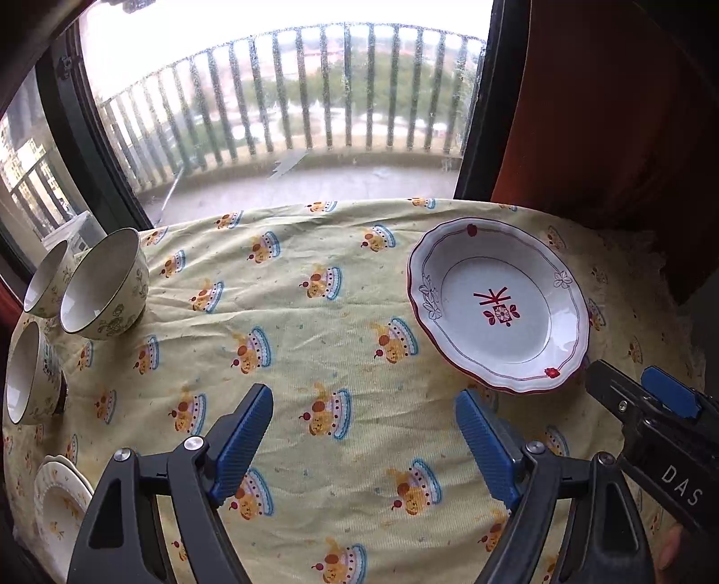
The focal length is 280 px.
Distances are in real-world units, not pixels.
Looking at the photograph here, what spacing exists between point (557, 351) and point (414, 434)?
139mm

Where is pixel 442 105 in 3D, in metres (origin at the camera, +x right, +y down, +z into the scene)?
(0.134, -0.349, 0.350)

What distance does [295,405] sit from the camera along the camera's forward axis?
191 mm

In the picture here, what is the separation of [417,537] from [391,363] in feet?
0.443

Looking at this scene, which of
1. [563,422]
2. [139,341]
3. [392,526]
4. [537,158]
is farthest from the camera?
[537,158]

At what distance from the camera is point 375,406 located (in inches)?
7.55

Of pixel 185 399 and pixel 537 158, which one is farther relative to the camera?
pixel 537 158

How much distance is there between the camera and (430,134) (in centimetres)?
40.2

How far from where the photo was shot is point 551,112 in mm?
204

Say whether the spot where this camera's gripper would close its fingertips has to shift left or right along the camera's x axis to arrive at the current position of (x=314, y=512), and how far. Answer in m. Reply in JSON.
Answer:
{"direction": "left", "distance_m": 0.032}

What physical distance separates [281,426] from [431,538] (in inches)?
5.34

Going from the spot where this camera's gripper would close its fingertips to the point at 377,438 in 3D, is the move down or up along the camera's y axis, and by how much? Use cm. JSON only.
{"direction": "down", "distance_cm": 5.2}

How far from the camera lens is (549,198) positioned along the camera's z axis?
30.4cm

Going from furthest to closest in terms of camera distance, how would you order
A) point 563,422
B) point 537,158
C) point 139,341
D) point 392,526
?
point 537,158 → point 139,341 → point 563,422 → point 392,526

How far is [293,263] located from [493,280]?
0.636 ft

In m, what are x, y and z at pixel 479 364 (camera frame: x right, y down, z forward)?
(0.081, 0.034, 0.177)

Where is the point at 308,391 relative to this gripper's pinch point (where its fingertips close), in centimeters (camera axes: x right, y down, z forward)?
(-3.9, 2.3, 6.6)

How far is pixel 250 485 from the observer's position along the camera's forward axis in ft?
0.519

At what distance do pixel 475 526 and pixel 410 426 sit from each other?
95 millimetres

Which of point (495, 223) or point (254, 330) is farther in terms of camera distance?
point (495, 223)

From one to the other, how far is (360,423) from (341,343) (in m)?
0.065

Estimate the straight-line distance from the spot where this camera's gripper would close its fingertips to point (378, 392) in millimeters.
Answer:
72

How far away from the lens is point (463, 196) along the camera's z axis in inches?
19.25

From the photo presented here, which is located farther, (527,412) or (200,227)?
(200,227)

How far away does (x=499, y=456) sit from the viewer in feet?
0.238

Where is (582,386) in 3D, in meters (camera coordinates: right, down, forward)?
(0.203, 0.067, 0.190)

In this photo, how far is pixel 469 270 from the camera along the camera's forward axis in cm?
24.9
